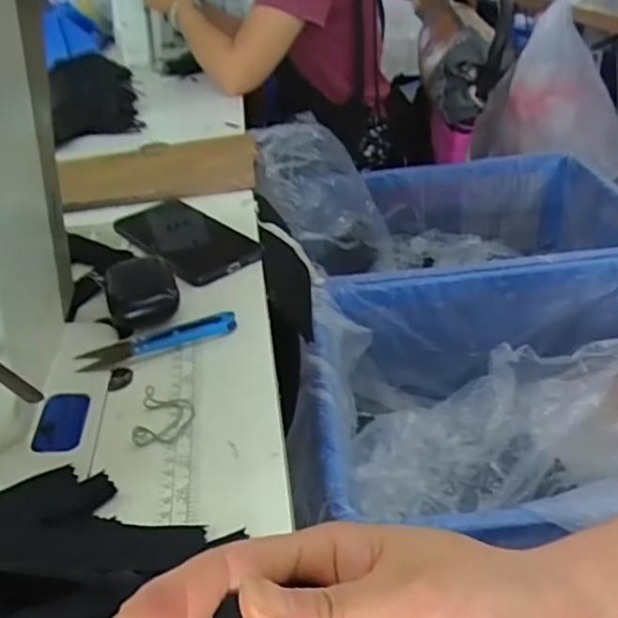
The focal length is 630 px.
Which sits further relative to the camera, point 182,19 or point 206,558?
point 182,19

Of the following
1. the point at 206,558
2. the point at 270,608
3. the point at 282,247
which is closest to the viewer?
the point at 270,608

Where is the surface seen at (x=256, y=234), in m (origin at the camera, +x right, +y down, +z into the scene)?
(-0.048, -0.069, 0.579)

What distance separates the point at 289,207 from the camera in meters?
0.87

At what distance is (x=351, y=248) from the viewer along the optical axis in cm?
92.9

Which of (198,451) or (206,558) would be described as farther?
(198,451)

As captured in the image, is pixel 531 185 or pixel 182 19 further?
pixel 531 185

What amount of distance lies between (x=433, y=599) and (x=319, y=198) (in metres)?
0.75

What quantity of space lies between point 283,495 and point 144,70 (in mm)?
1124

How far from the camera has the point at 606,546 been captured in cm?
23.1

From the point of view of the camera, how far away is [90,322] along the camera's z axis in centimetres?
48.7

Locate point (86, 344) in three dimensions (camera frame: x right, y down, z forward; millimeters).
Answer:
(-163, 26, 461)

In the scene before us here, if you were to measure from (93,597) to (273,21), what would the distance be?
948 millimetres

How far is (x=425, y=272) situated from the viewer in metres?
0.85

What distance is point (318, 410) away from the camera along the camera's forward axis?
64.0 cm

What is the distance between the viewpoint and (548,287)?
849mm

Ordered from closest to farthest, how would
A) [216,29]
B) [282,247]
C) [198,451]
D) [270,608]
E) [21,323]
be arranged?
1. [270,608]
2. [198,451]
3. [21,323]
4. [282,247]
5. [216,29]

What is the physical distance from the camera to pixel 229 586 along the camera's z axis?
19.1 centimetres

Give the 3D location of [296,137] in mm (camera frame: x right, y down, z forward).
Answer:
(-18, -237, 866)

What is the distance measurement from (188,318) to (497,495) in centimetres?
34.2

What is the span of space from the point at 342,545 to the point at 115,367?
0.922 ft

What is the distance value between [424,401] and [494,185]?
1.667ft

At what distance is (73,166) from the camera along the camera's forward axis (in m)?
0.77
